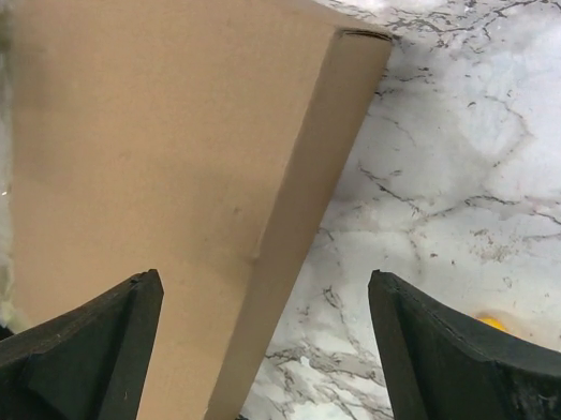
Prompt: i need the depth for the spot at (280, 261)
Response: ~0.194 m

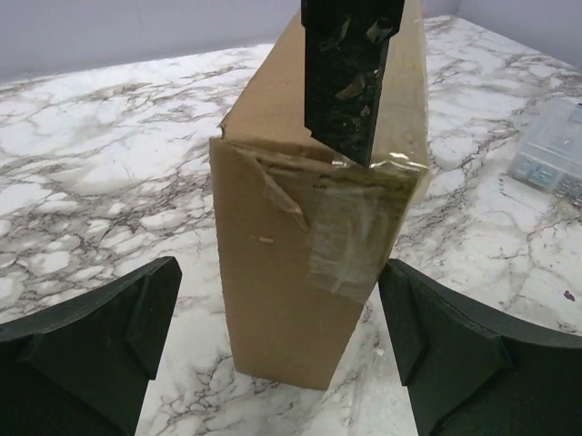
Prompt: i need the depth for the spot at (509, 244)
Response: ~0.323 m

